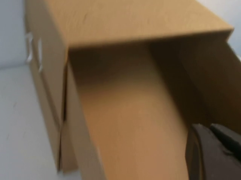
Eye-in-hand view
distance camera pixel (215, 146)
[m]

0.091 m

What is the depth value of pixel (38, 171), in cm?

38.3 cm

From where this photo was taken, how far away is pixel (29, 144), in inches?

16.3 in

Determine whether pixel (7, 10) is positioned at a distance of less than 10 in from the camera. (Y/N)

N

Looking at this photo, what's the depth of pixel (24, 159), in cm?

39.3 cm

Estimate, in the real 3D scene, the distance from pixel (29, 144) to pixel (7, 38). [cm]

21.6 cm

